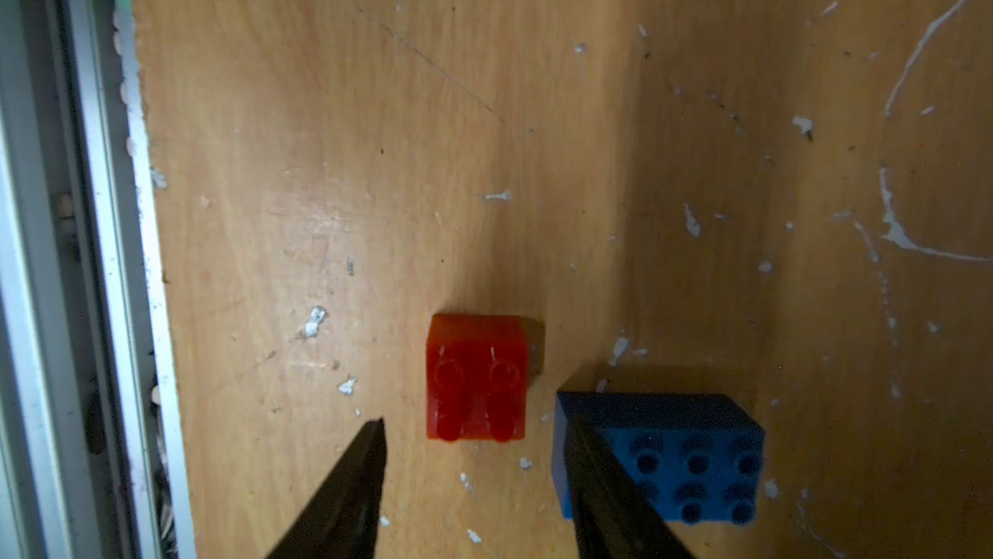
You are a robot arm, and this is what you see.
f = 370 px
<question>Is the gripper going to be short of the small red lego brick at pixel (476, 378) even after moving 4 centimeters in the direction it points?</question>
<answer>No.</answer>
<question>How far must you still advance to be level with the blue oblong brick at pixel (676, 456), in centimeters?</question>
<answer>1.5</answer>
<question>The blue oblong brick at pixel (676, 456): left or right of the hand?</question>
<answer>right</answer>
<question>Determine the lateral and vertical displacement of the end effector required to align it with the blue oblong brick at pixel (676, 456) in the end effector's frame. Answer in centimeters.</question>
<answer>right by 6.7 and down by 2.8</answer>
